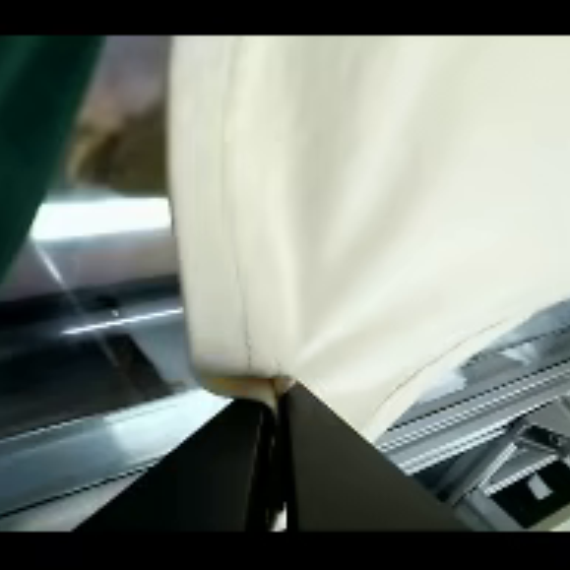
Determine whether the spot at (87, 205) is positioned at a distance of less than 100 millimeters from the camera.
Nope
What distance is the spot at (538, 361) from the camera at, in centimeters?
43.8 centimeters
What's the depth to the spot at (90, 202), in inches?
5.9 inches
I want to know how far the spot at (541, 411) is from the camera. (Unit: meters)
0.440 meters
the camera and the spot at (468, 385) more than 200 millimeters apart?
Yep
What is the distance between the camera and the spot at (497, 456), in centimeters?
47.0 centimeters
